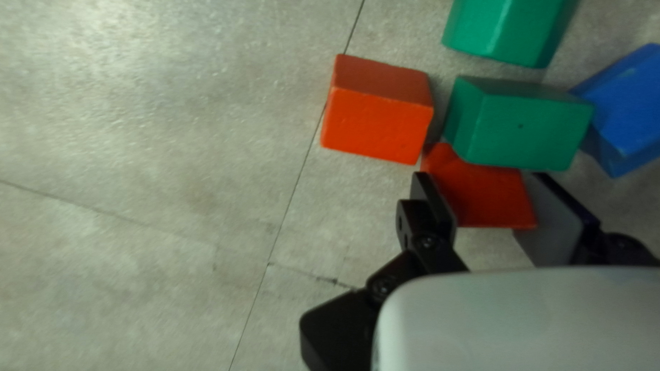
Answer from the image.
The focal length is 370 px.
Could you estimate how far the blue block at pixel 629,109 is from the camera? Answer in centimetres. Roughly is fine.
13cm
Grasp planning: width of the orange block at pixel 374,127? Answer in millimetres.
39mm
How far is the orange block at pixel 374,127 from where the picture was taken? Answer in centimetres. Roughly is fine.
14cm
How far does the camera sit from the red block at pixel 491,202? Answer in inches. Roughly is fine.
6in
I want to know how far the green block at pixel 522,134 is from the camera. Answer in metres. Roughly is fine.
0.13m
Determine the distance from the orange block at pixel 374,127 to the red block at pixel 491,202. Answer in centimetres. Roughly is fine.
6cm
